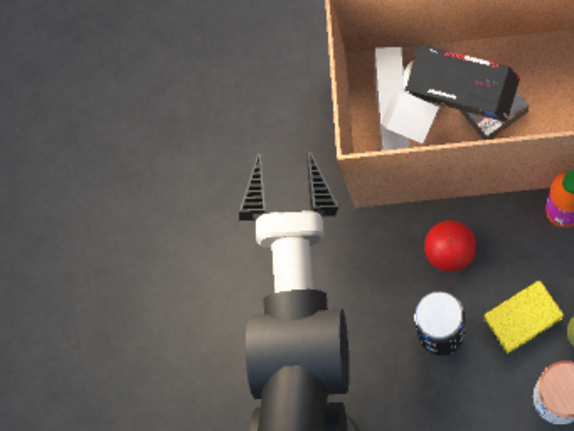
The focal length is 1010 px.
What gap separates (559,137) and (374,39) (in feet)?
1.276

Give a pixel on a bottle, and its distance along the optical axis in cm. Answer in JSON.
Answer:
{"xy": [568, 199], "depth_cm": 136.4}

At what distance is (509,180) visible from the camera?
1.446 meters

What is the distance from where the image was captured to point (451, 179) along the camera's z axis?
1424 millimetres

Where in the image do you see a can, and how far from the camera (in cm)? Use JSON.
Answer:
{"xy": [564, 393], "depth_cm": 129.5}

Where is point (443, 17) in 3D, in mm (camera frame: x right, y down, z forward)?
(234, -296, 1496)

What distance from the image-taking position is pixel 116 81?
5.428 ft

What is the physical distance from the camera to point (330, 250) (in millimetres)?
1517

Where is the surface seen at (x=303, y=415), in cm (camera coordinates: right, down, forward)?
(2.0, 22.6, 115.9)

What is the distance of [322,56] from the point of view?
1.608m

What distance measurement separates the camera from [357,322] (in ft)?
4.854

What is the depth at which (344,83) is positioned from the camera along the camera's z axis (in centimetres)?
150.7

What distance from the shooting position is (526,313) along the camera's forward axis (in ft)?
4.632

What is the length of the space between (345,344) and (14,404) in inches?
21.96
